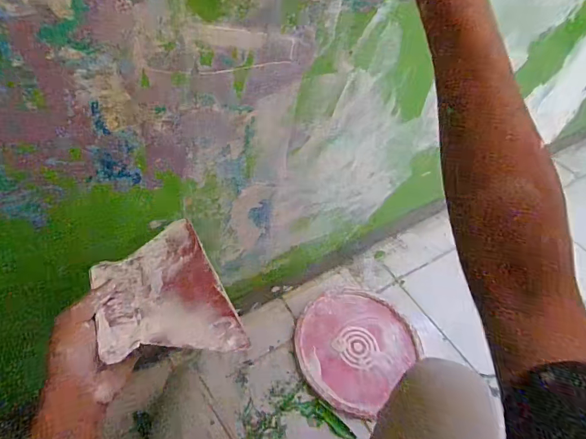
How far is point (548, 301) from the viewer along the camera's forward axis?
12.12 inches

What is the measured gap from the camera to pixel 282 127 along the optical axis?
0.53m

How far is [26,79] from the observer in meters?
0.30

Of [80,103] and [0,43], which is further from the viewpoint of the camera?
[80,103]

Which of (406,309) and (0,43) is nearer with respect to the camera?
(0,43)

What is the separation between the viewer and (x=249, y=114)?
0.47 m

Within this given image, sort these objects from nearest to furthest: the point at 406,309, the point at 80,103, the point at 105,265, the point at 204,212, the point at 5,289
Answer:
the point at 80,103 → the point at 5,289 → the point at 105,265 → the point at 204,212 → the point at 406,309

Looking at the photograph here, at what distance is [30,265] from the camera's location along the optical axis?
39.1 centimetres

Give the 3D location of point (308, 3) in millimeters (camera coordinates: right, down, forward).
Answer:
(15, -220, 403)

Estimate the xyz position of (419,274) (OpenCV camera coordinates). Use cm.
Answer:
(32.7, 14.3, 105.8)

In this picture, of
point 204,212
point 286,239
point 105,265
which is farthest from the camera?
point 286,239

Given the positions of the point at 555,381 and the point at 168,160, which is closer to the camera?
the point at 555,381

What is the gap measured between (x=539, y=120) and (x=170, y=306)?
53.28 inches

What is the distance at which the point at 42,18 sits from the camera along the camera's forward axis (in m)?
0.28

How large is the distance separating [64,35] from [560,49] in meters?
0.98

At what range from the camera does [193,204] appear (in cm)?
53.0

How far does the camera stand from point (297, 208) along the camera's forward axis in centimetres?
71.4

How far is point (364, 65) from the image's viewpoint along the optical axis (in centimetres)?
53.5

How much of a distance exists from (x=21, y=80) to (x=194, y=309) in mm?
253

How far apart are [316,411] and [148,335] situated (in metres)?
0.57

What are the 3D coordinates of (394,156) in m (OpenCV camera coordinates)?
(0.197, -0.124, 0.793)

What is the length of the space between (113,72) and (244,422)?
27.69 inches

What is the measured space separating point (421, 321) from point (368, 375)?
0.650 feet
